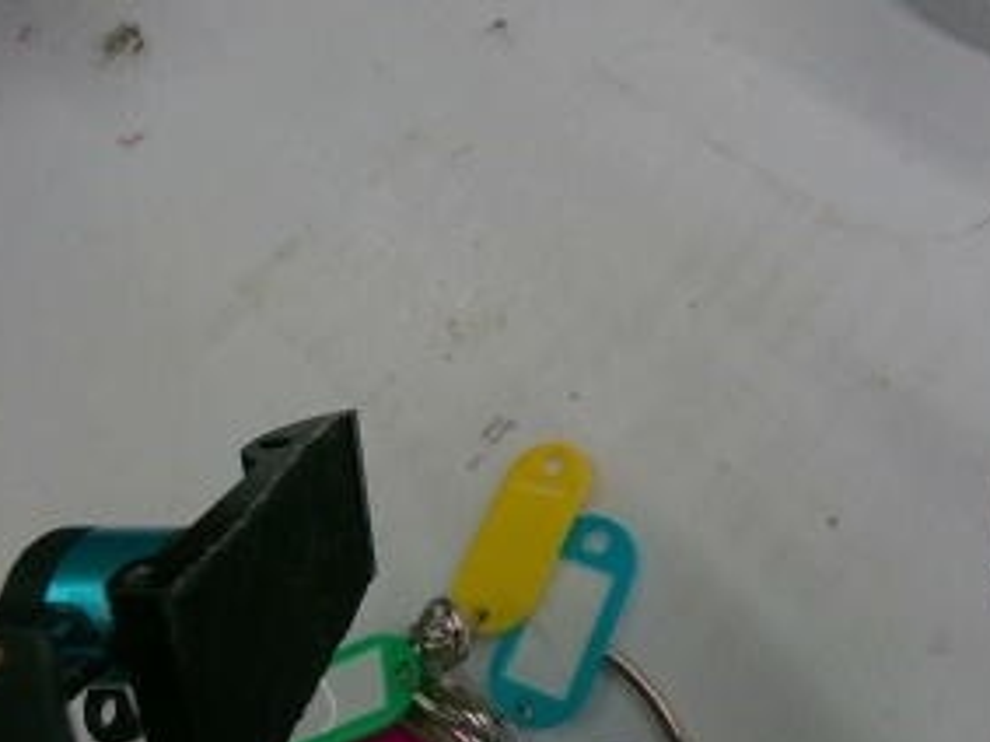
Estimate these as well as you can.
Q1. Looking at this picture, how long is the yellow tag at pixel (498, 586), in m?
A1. 0.046

